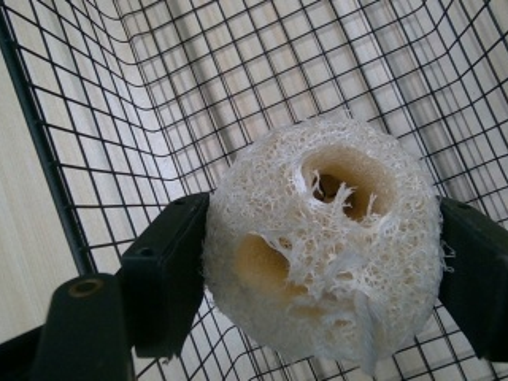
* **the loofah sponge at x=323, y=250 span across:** 54 mm.
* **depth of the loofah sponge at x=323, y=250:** 70 mm.
